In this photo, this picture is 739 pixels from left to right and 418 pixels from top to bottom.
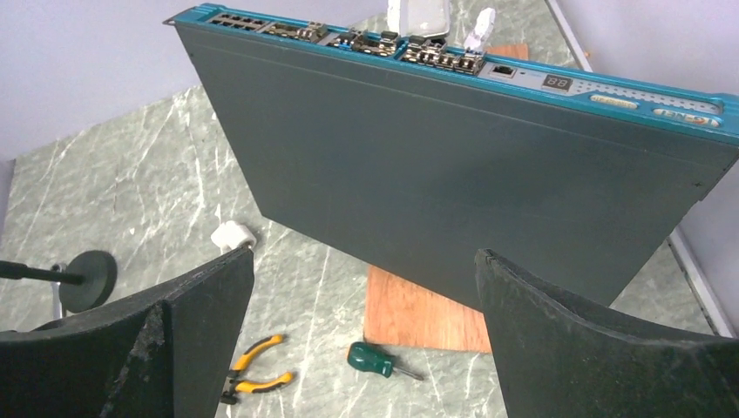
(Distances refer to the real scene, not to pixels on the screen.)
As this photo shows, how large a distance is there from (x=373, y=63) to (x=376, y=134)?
64 millimetres

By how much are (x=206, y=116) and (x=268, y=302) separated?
38.5 cm

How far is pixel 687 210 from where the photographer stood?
230 millimetres

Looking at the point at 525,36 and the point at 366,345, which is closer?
the point at 366,345

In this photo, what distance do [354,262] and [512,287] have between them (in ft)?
1.460

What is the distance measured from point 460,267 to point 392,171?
0.132 meters

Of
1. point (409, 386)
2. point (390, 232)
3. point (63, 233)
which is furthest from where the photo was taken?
point (63, 233)

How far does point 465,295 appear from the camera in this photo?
17.18 inches

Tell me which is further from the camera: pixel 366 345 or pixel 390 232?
pixel 366 345

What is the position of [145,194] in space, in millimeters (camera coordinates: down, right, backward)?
(-23, -425, -689)

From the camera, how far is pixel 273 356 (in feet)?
1.737

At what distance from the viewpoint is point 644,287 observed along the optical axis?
44.0 centimetres

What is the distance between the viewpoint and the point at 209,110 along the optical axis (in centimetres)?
71.3

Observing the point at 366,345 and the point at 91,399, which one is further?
the point at 366,345

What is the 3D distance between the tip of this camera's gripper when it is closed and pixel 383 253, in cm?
32.1

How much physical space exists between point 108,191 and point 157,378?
0.788 metres

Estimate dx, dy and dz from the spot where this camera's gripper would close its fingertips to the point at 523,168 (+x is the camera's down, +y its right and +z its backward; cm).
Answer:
(-4.6, 11.1, -12.1)

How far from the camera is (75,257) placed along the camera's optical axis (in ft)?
2.251

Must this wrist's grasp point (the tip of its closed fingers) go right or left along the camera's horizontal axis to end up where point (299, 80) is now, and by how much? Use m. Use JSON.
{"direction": "left", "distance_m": 0.060}

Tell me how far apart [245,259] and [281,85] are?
0.239m

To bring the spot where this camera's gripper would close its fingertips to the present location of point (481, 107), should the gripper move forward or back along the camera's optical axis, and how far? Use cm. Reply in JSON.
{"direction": "forward", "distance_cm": 10.3}

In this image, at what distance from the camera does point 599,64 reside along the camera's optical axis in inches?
22.22

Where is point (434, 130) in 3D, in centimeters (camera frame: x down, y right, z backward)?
(-5.8, 4.4, -28.7)

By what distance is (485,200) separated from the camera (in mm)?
312

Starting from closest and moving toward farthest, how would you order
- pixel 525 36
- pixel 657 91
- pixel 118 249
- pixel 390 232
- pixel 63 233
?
pixel 657 91 → pixel 390 232 → pixel 525 36 → pixel 118 249 → pixel 63 233

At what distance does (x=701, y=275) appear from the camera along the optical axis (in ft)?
1.461

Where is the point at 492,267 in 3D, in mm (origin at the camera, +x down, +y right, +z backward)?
(20, 38, -124)
